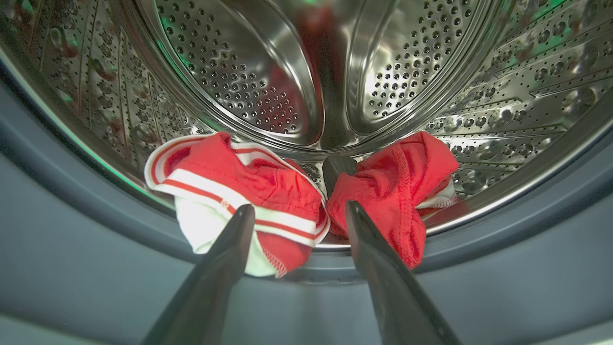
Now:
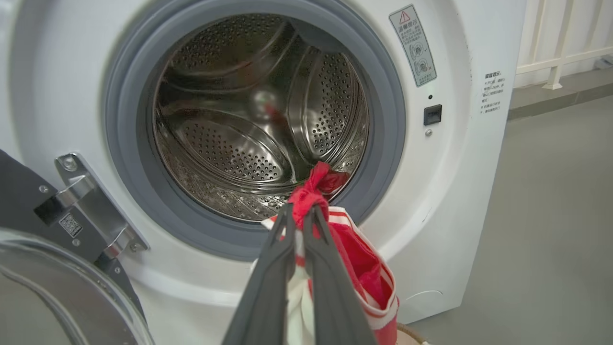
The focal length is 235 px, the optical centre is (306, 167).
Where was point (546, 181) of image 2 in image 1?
out of view
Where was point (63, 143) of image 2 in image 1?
out of view
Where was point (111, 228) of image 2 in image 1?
out of view
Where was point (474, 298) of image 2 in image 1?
out of view
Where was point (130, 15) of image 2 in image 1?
out of view
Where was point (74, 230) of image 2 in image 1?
out of view
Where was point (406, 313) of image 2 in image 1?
out of view
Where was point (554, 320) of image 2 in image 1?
out of view
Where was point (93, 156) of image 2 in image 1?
out of view
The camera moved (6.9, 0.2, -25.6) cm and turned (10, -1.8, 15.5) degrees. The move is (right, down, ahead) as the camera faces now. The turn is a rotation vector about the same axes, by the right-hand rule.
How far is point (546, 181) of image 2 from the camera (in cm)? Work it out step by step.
Match in image 1: out of view, so can't triangulate
Depth by eye ≈ 72.7 cm
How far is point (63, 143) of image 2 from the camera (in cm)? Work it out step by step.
Match in image 1: out of view, so can't triangulate
Depth by eye ≈ 20.2 cm
